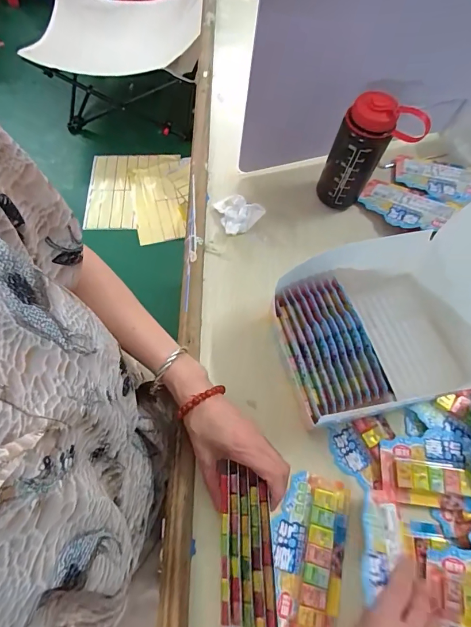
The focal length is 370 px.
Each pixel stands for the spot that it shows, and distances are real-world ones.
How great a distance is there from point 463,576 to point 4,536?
42.4 centimetres

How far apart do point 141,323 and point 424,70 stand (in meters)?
0.531

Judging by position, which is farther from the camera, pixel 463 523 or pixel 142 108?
pixel 142 108

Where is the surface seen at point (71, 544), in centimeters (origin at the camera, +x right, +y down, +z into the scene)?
(-10.0, 13.8, 23.6)

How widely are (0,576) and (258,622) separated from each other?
264 millimetres

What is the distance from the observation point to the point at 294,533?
0.421 metres

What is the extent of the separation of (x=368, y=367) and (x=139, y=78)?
1384 millimetres

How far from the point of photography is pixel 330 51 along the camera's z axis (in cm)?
54.2

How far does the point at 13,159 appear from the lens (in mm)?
263

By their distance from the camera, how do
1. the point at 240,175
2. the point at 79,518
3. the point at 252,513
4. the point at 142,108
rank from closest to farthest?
the point at 79,518
the point at 252,513
the point at 240,175
the point at 142,108

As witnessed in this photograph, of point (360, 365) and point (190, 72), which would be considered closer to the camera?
point (360, 365)

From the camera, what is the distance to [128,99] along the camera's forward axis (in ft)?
4.534

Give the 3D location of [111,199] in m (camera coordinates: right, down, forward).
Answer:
(-0.470, -0.440, 1.361)

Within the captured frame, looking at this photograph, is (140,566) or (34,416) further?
(140,566)

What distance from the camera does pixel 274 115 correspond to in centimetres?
79.4

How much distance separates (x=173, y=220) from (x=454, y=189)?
90.1 centimetres

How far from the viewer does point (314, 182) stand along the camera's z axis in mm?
602

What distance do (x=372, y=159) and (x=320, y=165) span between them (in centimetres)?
14.2

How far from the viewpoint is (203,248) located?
0.539 m

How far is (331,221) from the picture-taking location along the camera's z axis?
22.79 inches

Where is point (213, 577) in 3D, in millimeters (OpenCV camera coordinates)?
(-24, 263, 401)

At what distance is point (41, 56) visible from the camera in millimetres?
1403

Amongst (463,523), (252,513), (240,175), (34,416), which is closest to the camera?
(34,416)
